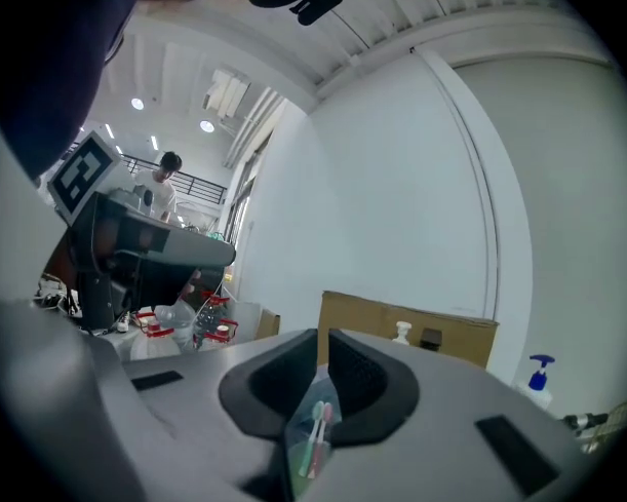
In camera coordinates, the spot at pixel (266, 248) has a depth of 129cm.
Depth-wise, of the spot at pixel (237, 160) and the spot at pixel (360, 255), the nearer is the spot at pixel (360, 255).
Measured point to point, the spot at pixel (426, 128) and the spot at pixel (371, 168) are 30cm apart.
